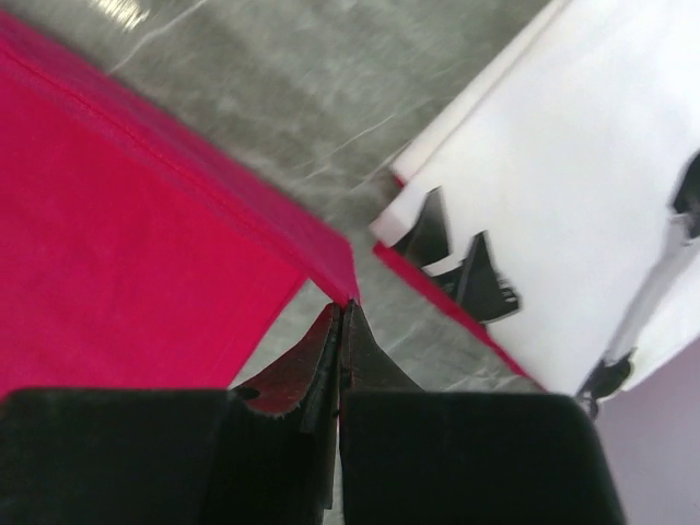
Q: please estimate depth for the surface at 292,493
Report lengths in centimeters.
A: It's 6.0 cm away.
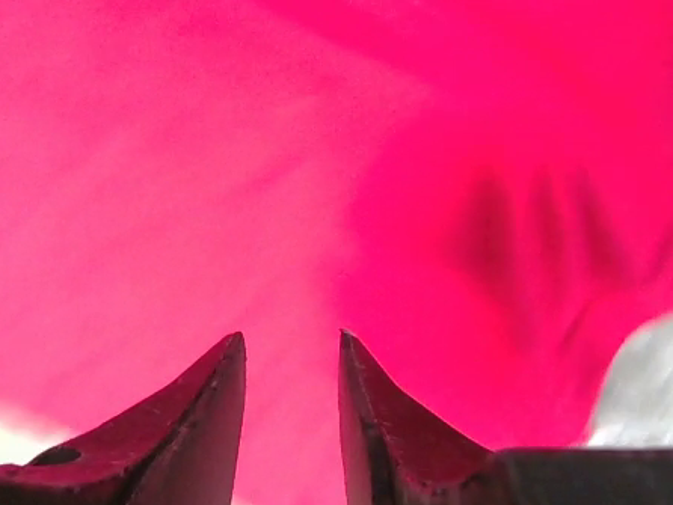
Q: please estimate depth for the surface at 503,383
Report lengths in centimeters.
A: It's 22.6 cm away.
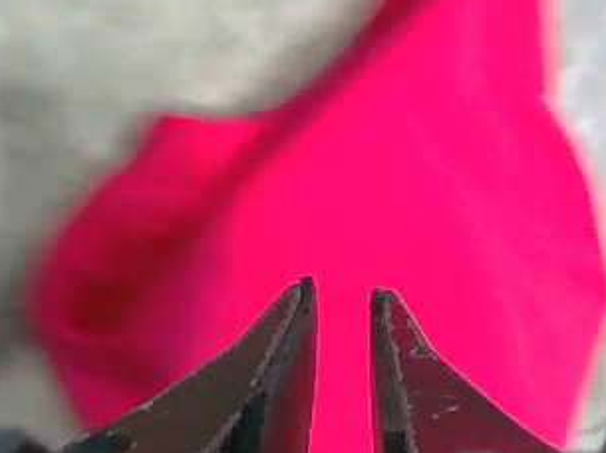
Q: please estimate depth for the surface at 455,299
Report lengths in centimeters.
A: It's 27.7 cm away.
